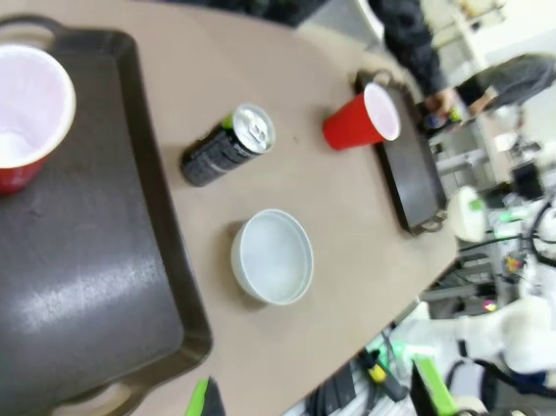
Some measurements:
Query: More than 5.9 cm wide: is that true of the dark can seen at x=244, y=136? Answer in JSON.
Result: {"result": false}
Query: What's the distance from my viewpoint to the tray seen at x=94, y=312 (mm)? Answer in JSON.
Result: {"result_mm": 305}
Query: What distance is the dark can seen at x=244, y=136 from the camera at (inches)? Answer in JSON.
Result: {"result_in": 12.9}
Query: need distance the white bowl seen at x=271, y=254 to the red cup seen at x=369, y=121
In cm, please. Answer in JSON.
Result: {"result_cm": 26.1}
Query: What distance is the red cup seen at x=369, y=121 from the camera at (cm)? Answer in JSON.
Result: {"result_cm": 52.9}
